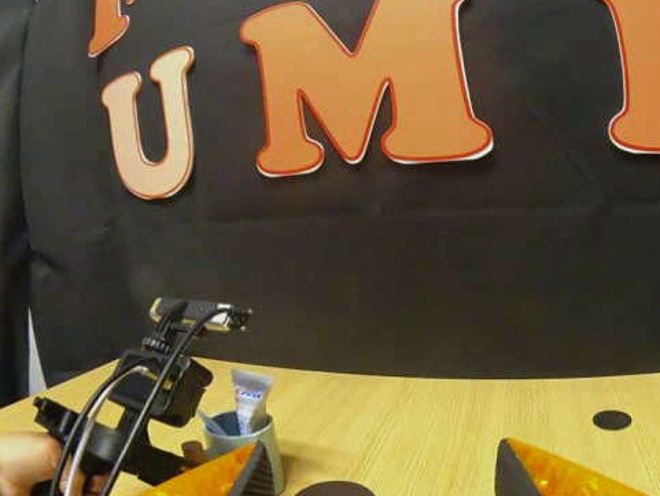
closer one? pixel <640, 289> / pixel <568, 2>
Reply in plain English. The nearer one is pixel <568, 2>.
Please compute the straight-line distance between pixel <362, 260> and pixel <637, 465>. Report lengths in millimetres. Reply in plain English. Best guess: 475 millimetres.
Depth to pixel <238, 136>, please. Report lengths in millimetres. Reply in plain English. Estimated at 666 millimetres.
